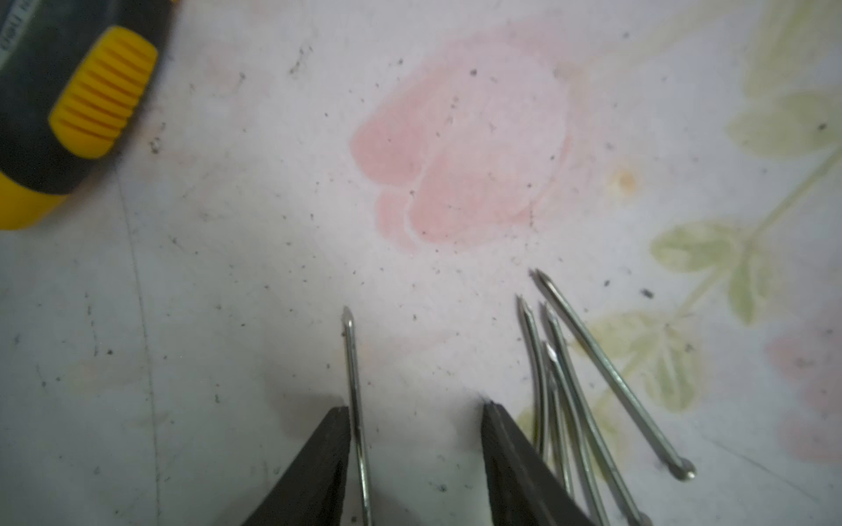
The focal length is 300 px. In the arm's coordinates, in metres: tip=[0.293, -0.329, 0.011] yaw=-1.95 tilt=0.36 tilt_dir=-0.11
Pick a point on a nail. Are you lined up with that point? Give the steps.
Nail: pixel (358, 428)
Spot straight below the gripper: (416, 415)
Offset right in the picture ≈ -0.020 m
Offset up in the picture ≈ -0.005 m
Picture right, in the arm's axes = (cos(yaw), sin(yaw)) = (cos(-1.95), sin(-1.95)) = (-0.370, -0.929)
Picture up, in the arm's axes = (-sin(yaw), cos(yaw)) = (0.929, -0.370)
Move = offset right × picture right + offset up × picture up = -0.020 × (-0.370, -0.929) + (-0.005) × (0.929, -0.370) = (0.003, 0.020) m
New position = tip + move = (0.293, -0.329) + (0.003, 0.020) = (0.296, -0.309) m
Length of the move = √(0.003² + 0.020²) = 0.02022 m
Lined up (within 0.02 m)? 0.02022 ≥ 0.02, so no
